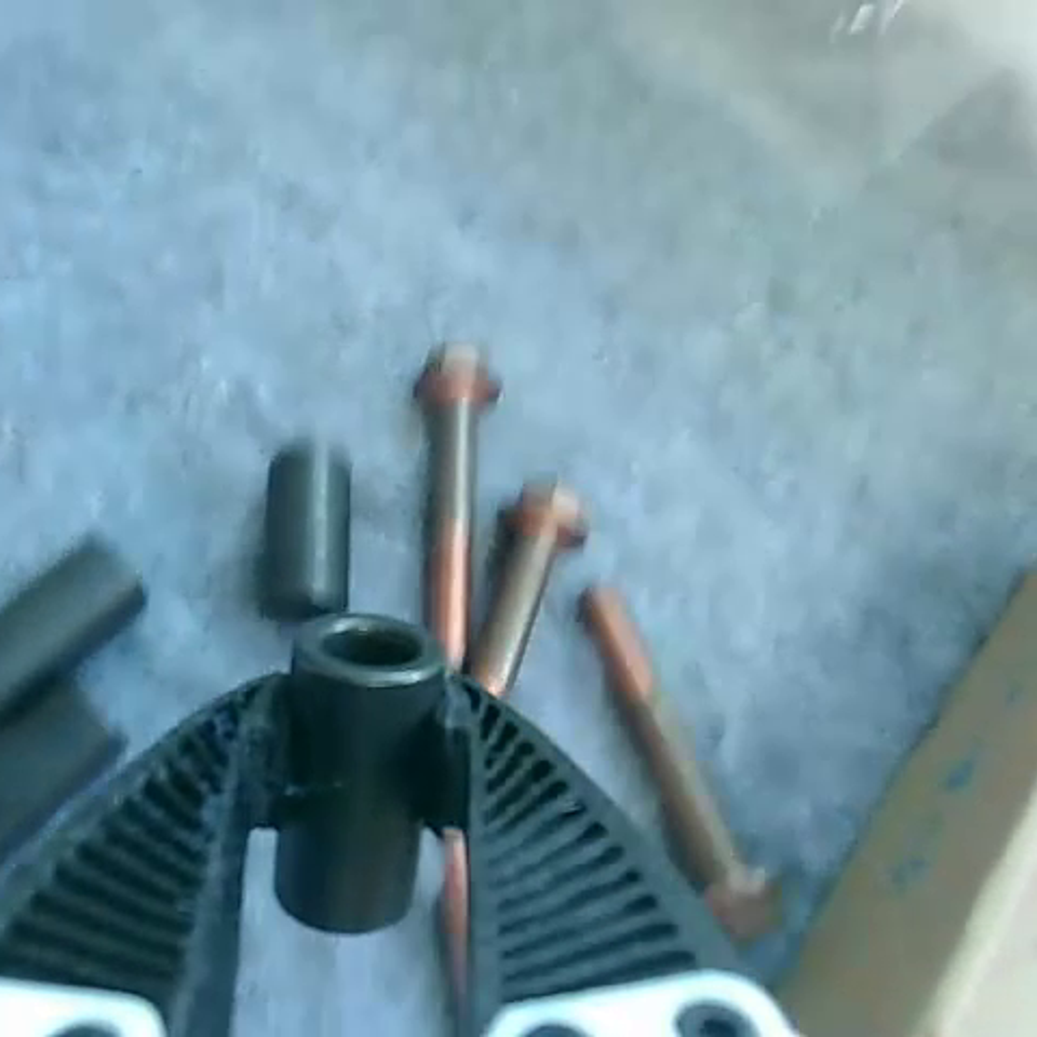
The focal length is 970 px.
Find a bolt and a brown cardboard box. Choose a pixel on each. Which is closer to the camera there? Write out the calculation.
Bolt: at (742, 895), depth ~ 18.2 cm
Brown cardboard box: at (943, 934), depth ~ 14.7 cm
Depths: 14.7 < 18.2
Answer: brown cardboard box
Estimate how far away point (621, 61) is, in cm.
32.5
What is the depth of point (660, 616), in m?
0.22
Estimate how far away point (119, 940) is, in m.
0.08
